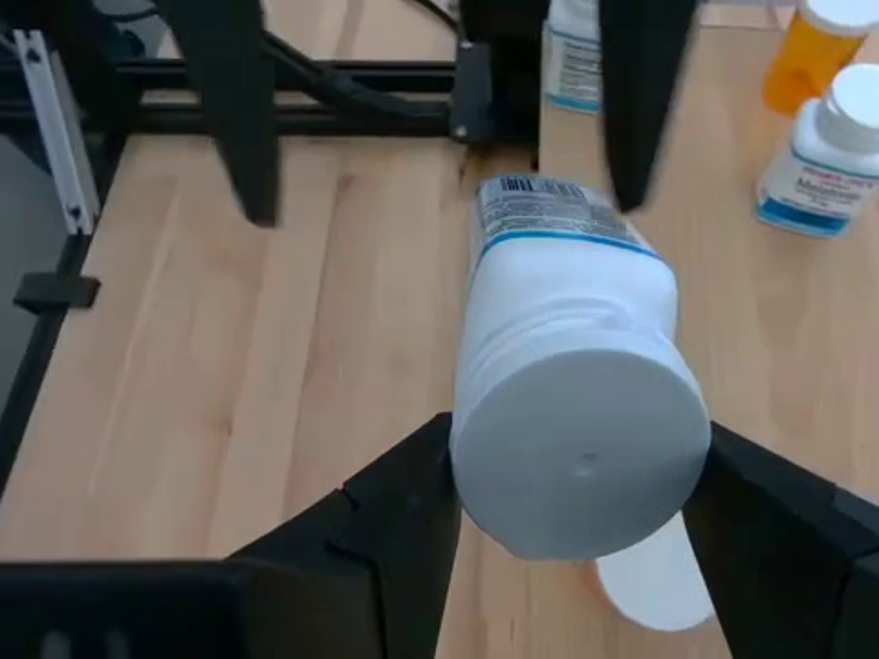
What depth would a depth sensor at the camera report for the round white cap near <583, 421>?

Roughly 8.5 cm

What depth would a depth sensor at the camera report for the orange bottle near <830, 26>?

Roughly 30.9 cm

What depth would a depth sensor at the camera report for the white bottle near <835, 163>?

Roughly 28.1 cm

